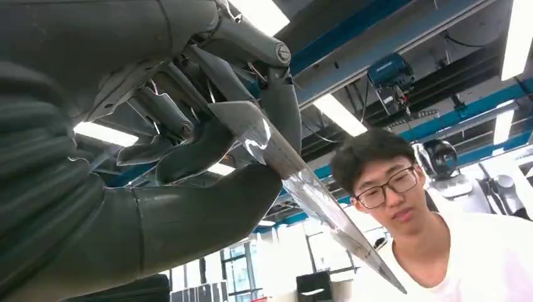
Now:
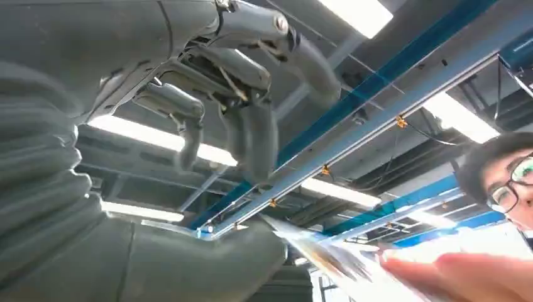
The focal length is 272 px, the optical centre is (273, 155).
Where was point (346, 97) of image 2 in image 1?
hidden
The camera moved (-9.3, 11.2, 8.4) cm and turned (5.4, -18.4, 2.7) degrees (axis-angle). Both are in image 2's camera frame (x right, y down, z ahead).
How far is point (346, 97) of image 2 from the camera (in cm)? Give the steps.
Match in image 1: hidden, so can't triangulate
Depth ≈ 222.3 cm
